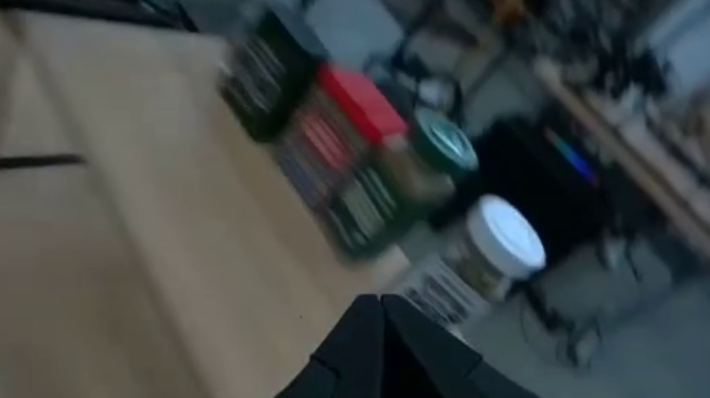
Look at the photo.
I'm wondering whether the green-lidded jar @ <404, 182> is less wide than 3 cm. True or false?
False.
